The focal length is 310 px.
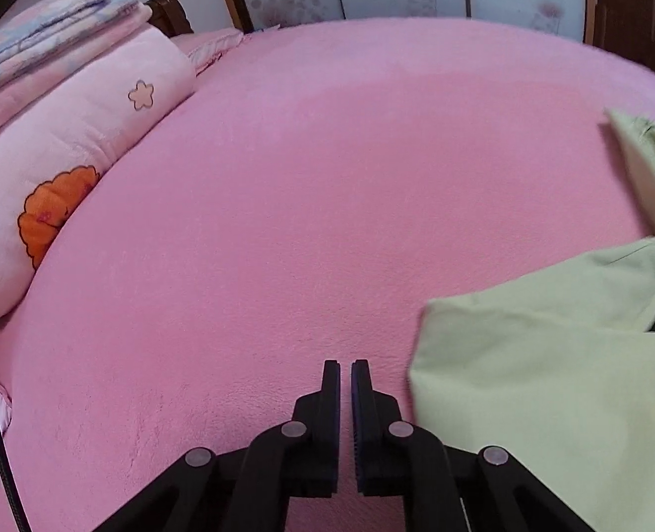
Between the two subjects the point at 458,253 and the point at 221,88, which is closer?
the point at 458,253

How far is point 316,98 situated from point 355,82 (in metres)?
0.075

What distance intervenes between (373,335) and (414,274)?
4.6 cm

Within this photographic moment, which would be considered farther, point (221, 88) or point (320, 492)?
point (221, 88)

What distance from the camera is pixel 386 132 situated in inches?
11.08

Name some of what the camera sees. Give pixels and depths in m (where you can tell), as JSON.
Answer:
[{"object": "pink pillow", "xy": [68, 165]}, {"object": "big pink bed", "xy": [316, 180], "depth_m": 0.247}]

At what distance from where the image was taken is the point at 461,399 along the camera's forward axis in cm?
11.7

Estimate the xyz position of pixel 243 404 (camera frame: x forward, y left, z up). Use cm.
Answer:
(14.1, 4.4, -7.1)

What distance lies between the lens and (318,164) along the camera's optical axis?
261 mm

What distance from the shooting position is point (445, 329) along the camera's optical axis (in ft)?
0.465

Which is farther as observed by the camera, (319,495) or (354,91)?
(354,91)

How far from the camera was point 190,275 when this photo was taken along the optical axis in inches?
8.11

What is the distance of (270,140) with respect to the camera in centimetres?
30.9

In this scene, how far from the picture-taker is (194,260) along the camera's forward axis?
0.215 m

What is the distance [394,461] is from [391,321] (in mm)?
99

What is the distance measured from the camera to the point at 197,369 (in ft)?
0.521

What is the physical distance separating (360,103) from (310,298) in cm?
27.6

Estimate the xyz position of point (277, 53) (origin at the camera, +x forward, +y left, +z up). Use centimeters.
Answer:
(65.1, 13.6, 56.2)
